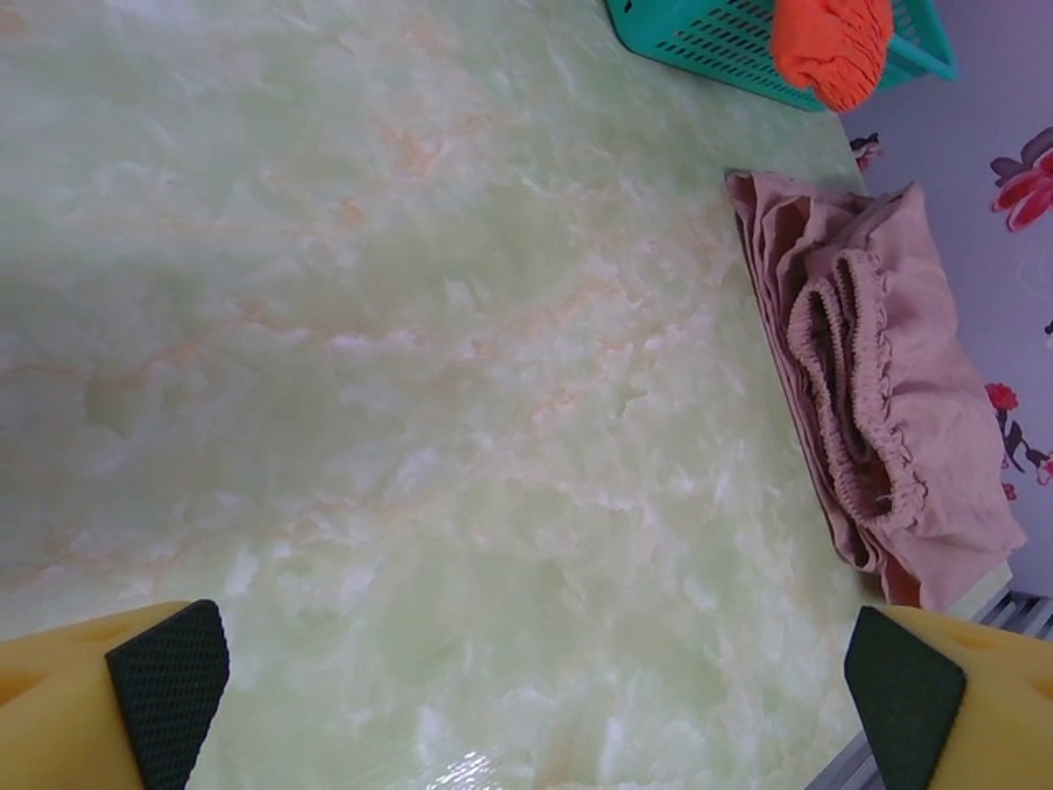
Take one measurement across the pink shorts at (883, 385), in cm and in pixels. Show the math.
True span ≈ 33.4 cm
Edge pixels: (823, 191), (952, 604)
Span in the image = √((952 − 823)² + (604 − 191)²) = 433 px
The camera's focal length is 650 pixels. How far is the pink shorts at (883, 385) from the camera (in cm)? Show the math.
Depth = focal length × true span ÷ span in the image = 650 × 33.4 ÷ 433 = 50.1 cm
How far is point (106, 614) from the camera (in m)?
0.18
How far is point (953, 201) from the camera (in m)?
0.63
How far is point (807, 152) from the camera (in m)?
0.57
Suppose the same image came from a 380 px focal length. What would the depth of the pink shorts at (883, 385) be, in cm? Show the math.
Depth = focal length × true span ÷ span in the image = 380 × 33.4 ÷ 433 = 29.3 cm
